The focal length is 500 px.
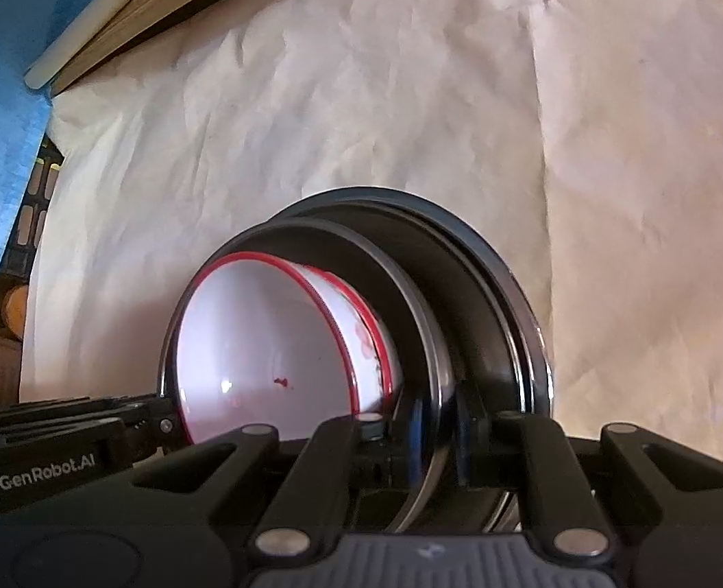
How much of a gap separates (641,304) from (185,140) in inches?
11.31

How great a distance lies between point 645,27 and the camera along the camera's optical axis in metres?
0.166

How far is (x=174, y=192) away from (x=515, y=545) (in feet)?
1.012

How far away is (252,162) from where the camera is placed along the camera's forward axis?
27.4cm

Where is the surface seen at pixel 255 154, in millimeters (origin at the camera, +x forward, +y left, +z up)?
(274, 61, 77)

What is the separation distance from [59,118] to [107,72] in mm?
67

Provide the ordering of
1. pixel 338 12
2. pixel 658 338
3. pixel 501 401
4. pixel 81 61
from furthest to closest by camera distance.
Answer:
pixel 81 61 → pixel 338 12 → pixel 658 338 → pixel 501 401

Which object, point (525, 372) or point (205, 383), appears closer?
point (525, 372)

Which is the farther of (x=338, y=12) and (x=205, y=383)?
(x=338, y=12)

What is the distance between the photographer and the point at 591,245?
0.173m

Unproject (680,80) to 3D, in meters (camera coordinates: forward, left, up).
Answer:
(0.158, -0.123, 0.084)

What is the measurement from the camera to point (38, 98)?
0.337 meters

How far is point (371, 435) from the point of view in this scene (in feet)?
0.331

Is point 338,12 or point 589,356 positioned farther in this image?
point 338,12

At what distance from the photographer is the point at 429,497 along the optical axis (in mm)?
132

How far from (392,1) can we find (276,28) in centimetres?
8.0

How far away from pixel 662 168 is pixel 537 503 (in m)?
0.151

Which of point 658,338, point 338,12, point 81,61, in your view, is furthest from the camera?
point 81,61

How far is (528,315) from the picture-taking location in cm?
14.1

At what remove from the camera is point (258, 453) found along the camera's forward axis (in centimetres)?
8.5

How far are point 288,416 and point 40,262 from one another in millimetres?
311

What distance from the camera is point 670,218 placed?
0.157m

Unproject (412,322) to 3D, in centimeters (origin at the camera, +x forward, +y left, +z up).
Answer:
(13.3, -1.3, -0.8)
